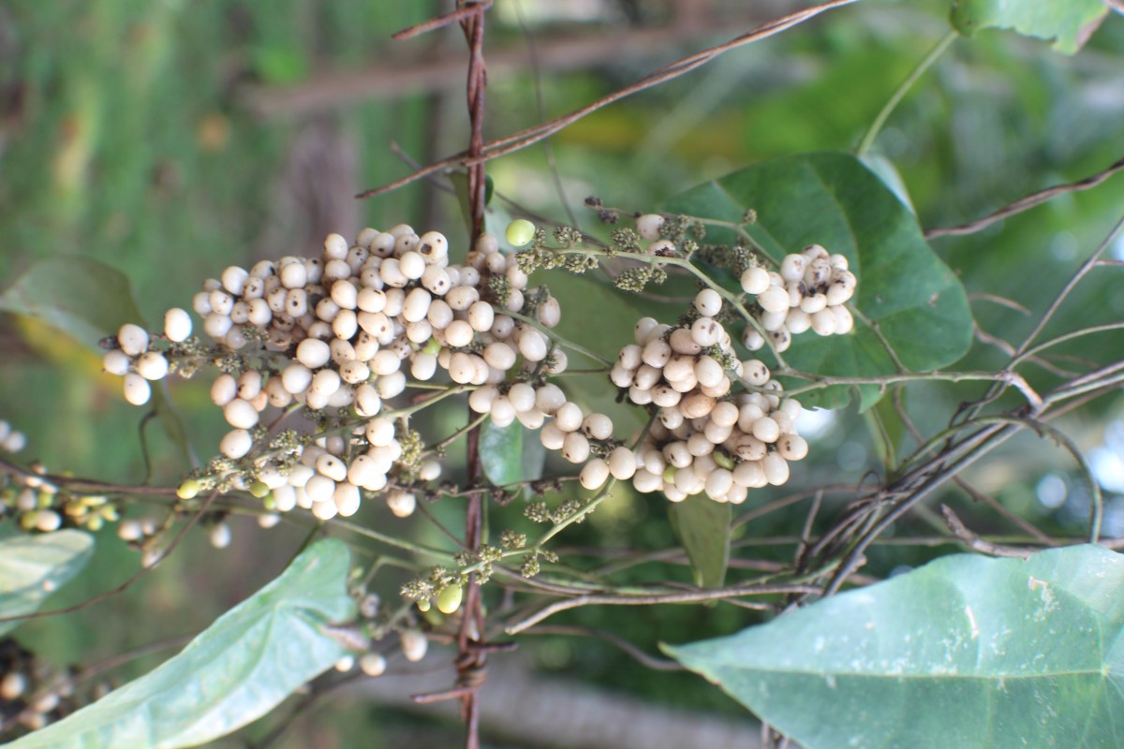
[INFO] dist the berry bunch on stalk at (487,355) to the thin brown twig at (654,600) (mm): 76
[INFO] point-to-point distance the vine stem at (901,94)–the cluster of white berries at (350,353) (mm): 193
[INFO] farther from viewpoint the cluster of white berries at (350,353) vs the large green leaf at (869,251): large green leaf
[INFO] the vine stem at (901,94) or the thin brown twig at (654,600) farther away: vine stem
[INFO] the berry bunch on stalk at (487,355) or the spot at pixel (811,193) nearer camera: berry bunch on stalk at (487,355)
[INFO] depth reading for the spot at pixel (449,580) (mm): 249
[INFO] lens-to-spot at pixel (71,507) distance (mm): 318
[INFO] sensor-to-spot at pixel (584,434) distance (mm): 267
